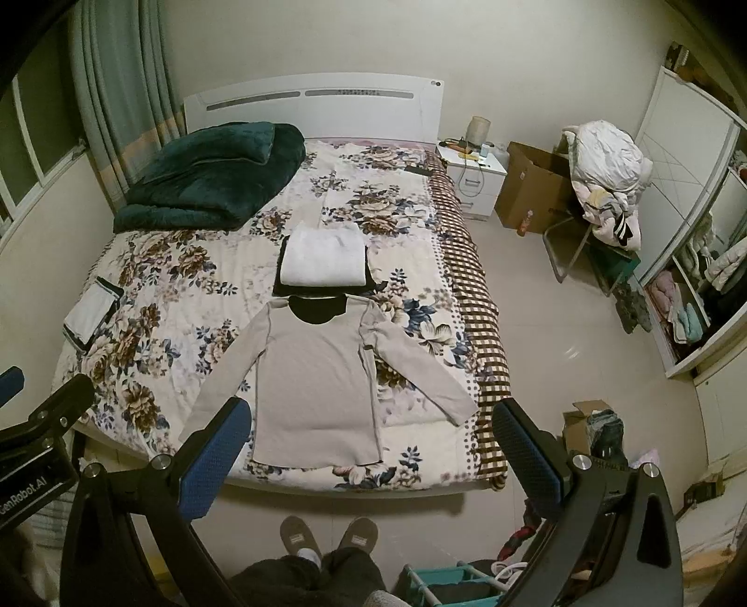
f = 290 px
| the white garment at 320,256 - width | 222 mm |
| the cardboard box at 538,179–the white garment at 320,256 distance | 1520 mm |
